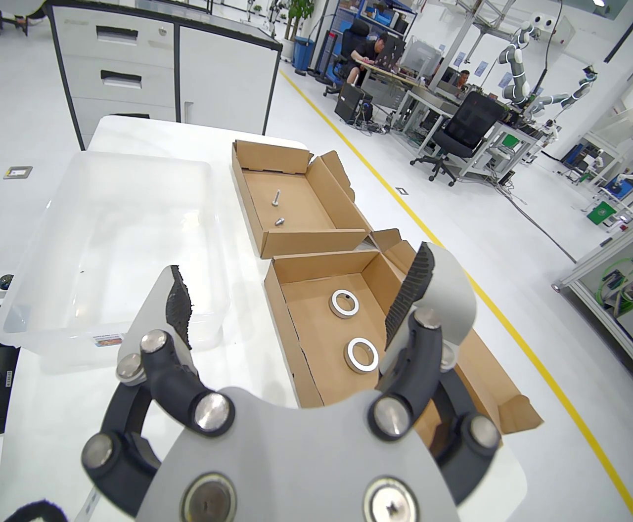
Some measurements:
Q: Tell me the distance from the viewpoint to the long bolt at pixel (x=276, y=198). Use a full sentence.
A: Judging by eye, the long bolt at pixel (x=276, y=198) is 0.55 m from the camera.
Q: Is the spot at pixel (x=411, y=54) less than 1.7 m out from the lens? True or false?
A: false
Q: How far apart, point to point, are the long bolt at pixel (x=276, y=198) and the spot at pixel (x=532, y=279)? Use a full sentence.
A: Taking depth into account, the long bolt at pixel (x=276, y=198) and the spot at pixel (x=532, y=279) are 2.81 m apart.
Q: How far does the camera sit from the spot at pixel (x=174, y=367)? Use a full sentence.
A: The spot at pixel (x=174, y=367) appears at a camera distance of 0.07 m.
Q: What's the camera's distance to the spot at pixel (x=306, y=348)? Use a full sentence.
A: The scene depth at the spot at pixel (x=306, y=348) is 0.35 m.
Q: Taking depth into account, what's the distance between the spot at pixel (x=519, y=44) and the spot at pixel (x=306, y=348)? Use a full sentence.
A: The spot at pixel (x=519, y=44) and the spot at pixel (x=306, y=348) are 4.61 m apart.
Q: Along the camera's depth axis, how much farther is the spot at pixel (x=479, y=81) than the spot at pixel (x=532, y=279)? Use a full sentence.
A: With the spot at pixel (x=532, y=279) set to zero depth, the spot at pixel (x=479, y=81) sits at 1.61 m.
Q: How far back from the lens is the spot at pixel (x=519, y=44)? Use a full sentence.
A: Judging by eye, the spot at pixel (x=519, y=44) is 2.68 m from the camera.
